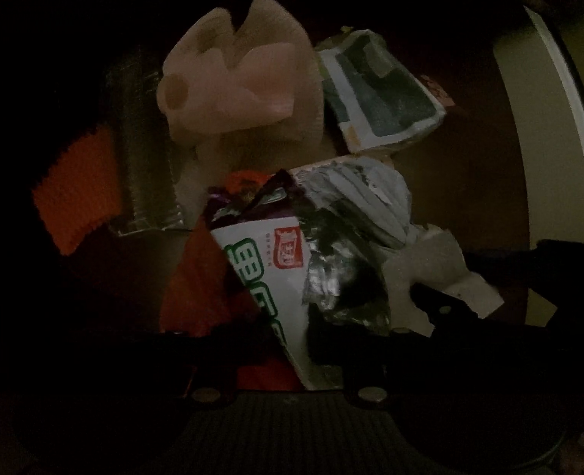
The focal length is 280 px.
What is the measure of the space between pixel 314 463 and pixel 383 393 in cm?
2.7

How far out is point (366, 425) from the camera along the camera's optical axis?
0.048 metres

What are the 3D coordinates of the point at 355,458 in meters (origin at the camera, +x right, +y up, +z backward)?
(0.012, -0.041, -0.039)

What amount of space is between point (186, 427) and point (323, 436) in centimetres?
2.9

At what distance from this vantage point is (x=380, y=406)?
0.181ft

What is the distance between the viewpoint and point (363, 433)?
0.045m

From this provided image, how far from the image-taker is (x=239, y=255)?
0.115 meters

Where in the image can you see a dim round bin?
[551,142]

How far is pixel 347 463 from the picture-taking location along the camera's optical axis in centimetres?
3.8

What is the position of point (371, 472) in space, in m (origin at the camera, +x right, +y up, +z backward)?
(0.014, -0.042, -0.035)

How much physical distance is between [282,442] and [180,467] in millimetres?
21

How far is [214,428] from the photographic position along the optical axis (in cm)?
4.7

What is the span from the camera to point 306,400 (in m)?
0.058

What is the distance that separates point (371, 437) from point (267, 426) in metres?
0.022

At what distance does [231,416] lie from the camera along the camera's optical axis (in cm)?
5.1
